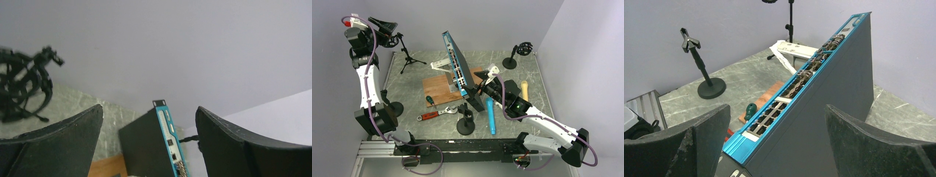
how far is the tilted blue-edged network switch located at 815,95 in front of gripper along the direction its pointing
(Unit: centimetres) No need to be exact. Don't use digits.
six centimetres

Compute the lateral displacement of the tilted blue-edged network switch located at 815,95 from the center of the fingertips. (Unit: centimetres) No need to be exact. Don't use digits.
right five centimetres

